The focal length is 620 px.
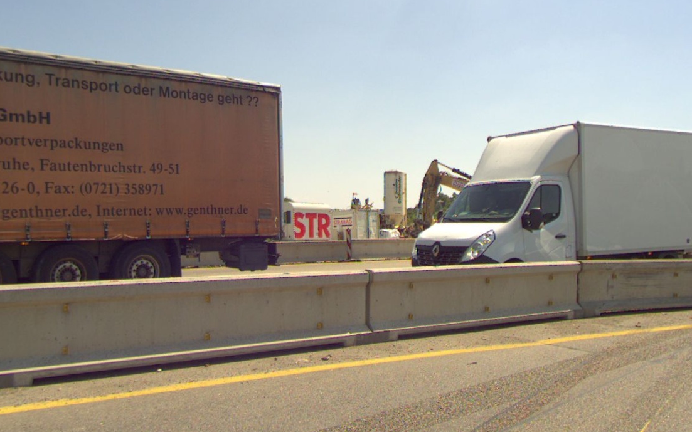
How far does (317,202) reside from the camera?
42715 mm

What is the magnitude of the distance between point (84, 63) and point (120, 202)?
2.30 meters

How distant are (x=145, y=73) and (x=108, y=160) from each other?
5.56ft

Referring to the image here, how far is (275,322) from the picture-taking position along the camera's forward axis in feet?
21.1

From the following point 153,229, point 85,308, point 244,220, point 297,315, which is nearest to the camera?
point 85,308

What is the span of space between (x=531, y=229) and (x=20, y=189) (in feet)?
27.7

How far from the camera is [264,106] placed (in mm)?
12255

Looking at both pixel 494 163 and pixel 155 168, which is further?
pixel 494 163

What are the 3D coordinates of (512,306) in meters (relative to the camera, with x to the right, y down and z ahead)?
(2.25, 1.19, 8.70)

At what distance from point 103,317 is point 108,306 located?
97 millimetres

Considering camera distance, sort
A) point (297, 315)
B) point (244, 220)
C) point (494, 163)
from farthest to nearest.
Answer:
1. point (494, 163)
2. point (244, 220)
3. point (297, 315)

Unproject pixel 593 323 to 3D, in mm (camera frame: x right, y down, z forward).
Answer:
(3252, 1362, 8525)

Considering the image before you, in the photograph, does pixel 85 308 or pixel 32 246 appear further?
pixel 32 246

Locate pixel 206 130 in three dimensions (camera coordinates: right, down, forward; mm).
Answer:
(-2625, -1534, 11393)

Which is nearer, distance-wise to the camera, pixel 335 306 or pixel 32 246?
pixel 335 306

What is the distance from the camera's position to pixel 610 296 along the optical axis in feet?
32.8

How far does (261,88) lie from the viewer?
39.9ft

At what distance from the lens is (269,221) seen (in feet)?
40.3

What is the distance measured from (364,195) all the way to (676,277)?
35253 mm

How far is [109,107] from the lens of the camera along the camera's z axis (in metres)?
10.2

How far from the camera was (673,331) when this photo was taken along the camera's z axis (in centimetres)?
821

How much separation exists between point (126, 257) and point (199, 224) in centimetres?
147

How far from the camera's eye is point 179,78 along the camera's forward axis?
36.2 feet
